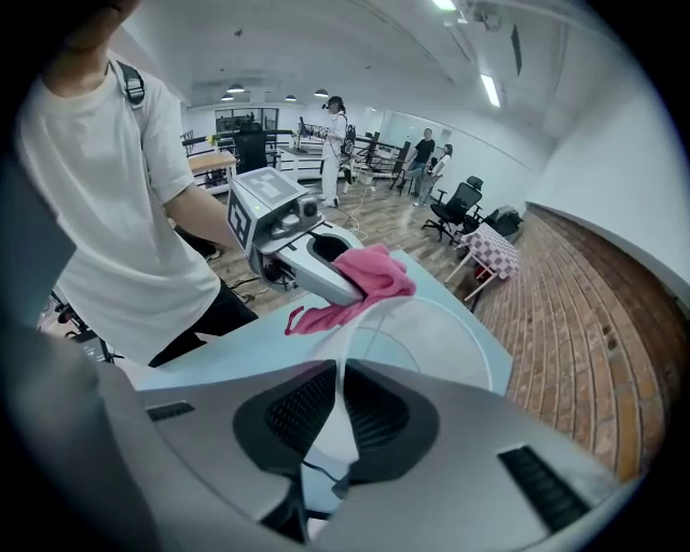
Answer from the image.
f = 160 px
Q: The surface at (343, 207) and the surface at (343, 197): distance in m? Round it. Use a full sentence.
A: Measured point to point, the surface at (343, 207) and the surface at (343, 197) are 0.4 metres apart.
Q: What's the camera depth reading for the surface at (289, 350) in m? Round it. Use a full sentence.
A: From the lens, the surface at (289, 350) is about 0.4 metres away.
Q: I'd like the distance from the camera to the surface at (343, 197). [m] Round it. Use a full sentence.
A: The distance from the camera to the surface at (343, 197) is 2.8 metres.
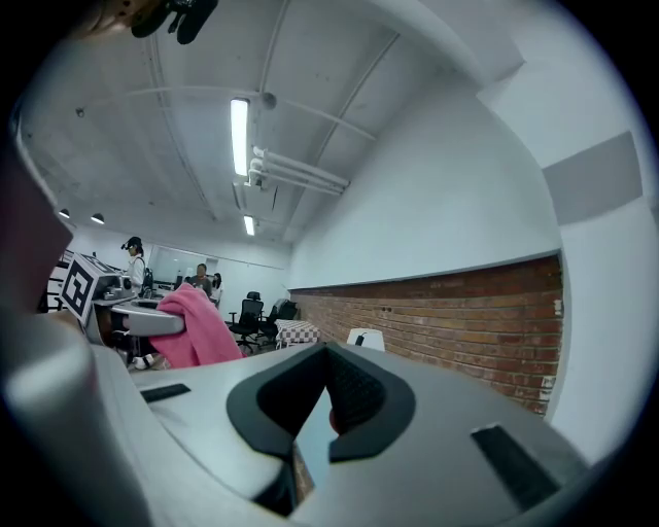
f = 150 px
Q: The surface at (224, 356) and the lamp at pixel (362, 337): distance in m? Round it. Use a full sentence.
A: Measured point to point, the surface at (224, 356) and the lamp at pixel (362, 337) are 0.5 metres apart.
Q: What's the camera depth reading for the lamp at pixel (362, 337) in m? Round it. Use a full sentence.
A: From the lens, the lamp at pixel (362, 337) is about 0.6 metres away.
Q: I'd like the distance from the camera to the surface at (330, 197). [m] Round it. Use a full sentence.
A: The distance from the camera to the surface at (330, 197) is 2.5 metres.
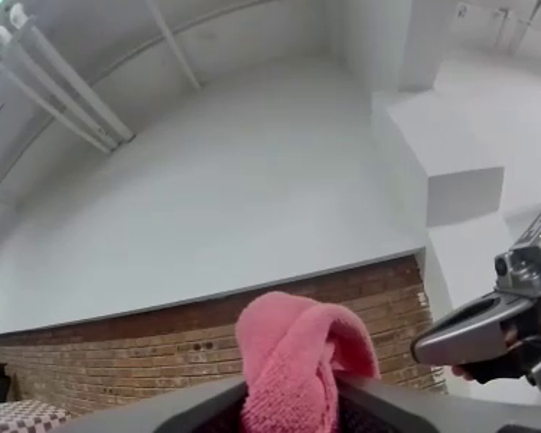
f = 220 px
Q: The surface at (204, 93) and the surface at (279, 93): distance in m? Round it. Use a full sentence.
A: Measured point to point, the surface at (204, 93) and the surface at (279, 93) are 0.6 metres apart.
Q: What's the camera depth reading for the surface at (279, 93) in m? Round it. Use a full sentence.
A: From the lens, the surface at (279, 93) is about 1.4 metres away.
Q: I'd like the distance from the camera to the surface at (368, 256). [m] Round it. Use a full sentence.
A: The distance from the camera to the surface at (368, 256) is 0.8 metres.
